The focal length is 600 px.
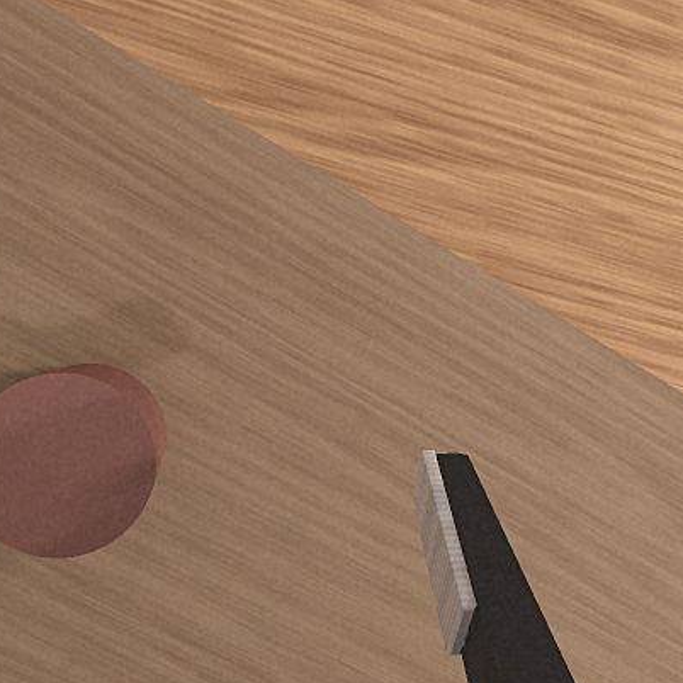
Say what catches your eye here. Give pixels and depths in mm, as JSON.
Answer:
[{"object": "cap", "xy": [65, 459], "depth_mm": 115}]

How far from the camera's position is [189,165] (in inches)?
5.81

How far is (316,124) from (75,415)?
0.094m

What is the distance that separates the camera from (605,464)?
6.88 inches

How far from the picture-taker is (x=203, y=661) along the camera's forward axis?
15.2cm

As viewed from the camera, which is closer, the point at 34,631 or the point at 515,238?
the point at 34,631

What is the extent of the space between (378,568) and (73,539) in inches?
3.15

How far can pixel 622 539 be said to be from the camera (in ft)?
0.579

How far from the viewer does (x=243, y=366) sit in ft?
0.498

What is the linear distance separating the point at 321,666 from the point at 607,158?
0.518 feet

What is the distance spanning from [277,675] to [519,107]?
164 millimetres

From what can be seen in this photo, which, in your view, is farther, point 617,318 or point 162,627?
point 617,318

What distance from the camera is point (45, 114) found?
0.458 feet

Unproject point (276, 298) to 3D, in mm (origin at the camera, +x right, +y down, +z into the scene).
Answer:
(-17, -11, 153)

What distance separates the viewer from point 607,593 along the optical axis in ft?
0.577

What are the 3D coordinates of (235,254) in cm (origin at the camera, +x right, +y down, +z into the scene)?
(-2.7, -2.2, 15.1)

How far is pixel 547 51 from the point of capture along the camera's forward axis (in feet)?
0.554
